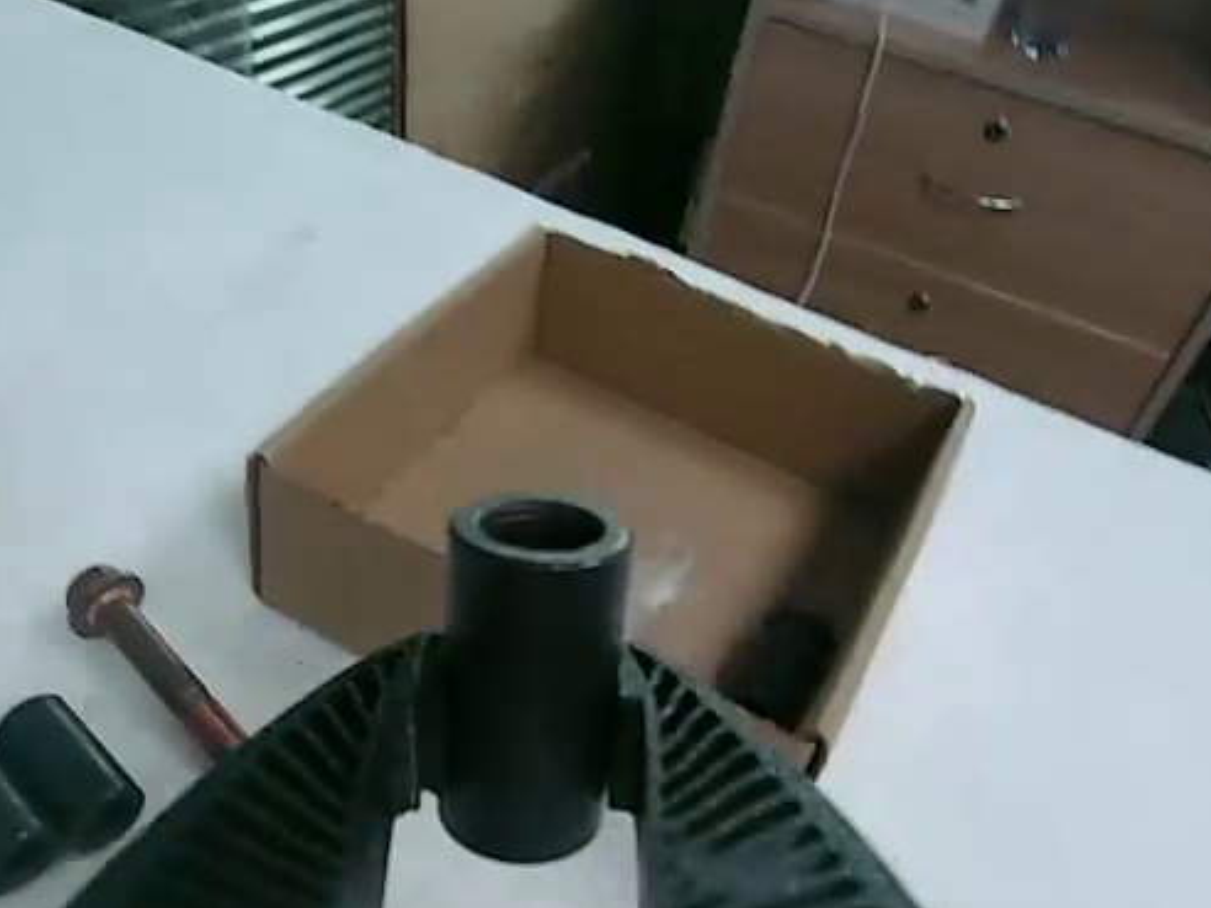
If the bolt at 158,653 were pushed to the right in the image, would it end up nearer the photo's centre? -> yes
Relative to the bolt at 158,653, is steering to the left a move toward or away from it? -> toward
